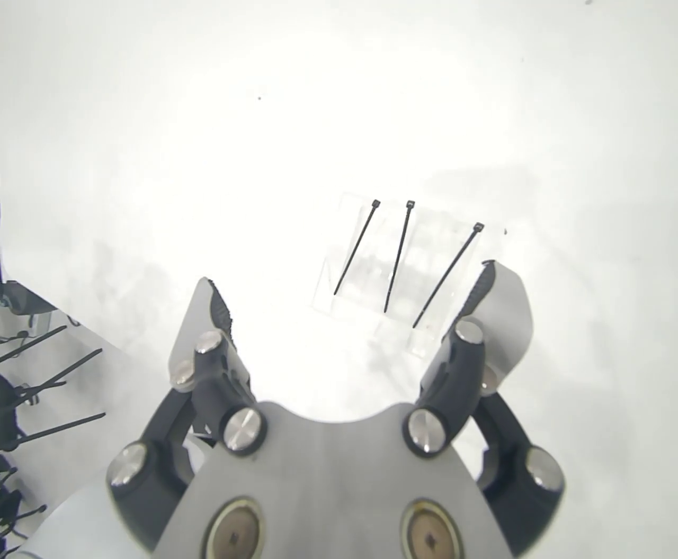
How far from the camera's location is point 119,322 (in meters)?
0.352

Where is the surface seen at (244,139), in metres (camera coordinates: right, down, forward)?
(-0.096, -0.129, 0.234)

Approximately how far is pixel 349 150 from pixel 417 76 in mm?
69

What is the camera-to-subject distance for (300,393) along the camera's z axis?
0.255 metres

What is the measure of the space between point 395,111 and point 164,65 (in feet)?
0.877

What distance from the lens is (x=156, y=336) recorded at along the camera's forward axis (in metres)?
0.328

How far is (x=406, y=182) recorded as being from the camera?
0.616ft

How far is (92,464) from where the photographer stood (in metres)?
2.129

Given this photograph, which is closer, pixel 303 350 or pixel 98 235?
pixel 303 350

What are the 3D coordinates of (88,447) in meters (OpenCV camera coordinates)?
(-2.291, 1.591, 2.087)

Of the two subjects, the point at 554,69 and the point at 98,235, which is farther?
the point at 98,235

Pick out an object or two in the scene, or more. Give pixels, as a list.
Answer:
- clear holder [339, 309]

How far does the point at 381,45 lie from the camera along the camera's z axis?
178mm

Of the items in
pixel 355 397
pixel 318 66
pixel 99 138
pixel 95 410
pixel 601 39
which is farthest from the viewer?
pixel 95 410

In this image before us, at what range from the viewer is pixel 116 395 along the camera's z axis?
1.774 metres

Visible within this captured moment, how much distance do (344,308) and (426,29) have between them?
0.721ft

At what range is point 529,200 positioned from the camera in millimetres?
162

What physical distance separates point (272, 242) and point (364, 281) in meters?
0.101
